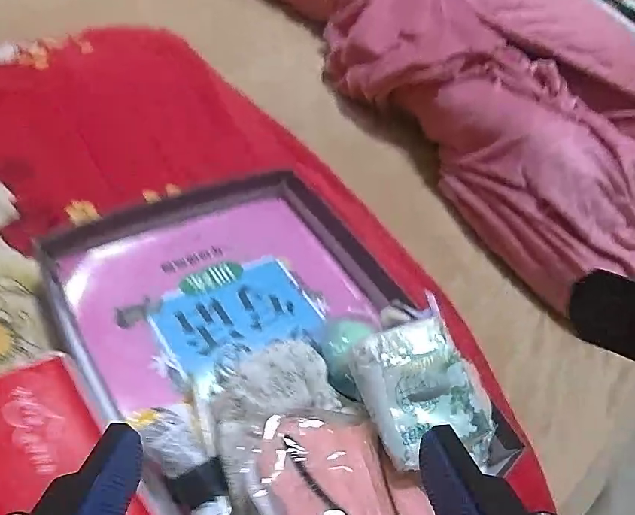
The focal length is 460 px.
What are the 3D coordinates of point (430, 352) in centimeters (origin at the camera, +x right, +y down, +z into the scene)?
(6.1, 5.0, 24.1)

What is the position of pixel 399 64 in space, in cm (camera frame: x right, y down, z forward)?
(10.1, -23.7, 52.9)

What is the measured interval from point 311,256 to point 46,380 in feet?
0.801

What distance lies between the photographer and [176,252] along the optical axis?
339 mm

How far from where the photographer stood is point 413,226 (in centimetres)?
47.0

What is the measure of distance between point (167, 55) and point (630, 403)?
2.292ft

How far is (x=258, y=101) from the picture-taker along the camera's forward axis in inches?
21.80

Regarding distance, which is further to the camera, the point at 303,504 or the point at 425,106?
the point at 425,106

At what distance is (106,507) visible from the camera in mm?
87

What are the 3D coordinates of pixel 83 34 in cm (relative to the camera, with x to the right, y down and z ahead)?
(-31.4, -32.0, 53.2)

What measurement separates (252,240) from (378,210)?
0.512ft

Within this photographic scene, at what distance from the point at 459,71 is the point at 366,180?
7.02 inches

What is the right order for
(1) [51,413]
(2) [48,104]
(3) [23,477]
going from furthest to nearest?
(2) [48,104]
(1) [51,413]
(3) [23,477]

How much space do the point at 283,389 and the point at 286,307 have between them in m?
0.115

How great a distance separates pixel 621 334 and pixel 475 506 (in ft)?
0.181

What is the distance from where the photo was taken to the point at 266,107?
551 millimetres

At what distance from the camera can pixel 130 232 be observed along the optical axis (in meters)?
0.330

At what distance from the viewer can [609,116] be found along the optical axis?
1.899 feet

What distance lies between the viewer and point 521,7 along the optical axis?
669 mm

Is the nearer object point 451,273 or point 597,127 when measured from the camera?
point 451,273

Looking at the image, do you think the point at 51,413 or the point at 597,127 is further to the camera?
the point at 597,127

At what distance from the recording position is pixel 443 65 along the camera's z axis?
1.652 ft

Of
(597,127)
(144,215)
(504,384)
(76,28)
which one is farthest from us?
(76,28)
